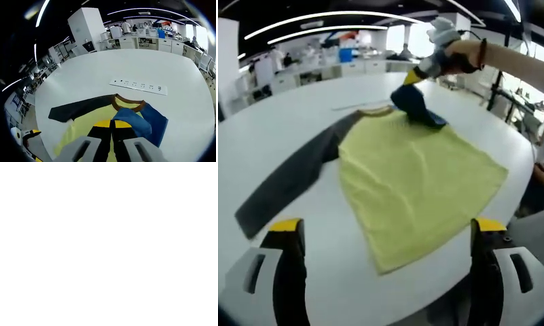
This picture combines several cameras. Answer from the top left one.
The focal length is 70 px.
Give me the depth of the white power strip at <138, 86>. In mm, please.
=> Maybe 320 mm.
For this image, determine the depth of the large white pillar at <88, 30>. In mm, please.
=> That's 1854 mm.
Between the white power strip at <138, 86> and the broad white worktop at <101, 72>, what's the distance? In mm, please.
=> roughly 282 mm
